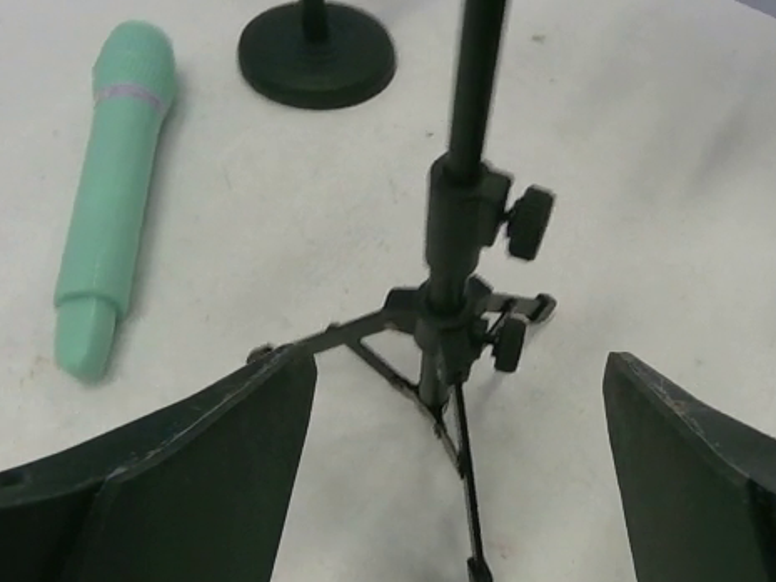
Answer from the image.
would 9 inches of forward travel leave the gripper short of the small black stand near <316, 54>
Yes
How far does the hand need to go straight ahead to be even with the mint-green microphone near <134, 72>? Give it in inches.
9.9 inches
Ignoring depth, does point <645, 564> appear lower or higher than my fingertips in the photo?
Lower
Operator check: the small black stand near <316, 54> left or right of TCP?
Left
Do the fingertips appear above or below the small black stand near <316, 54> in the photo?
Below
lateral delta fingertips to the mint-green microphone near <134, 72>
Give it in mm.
199 millimetres to the left
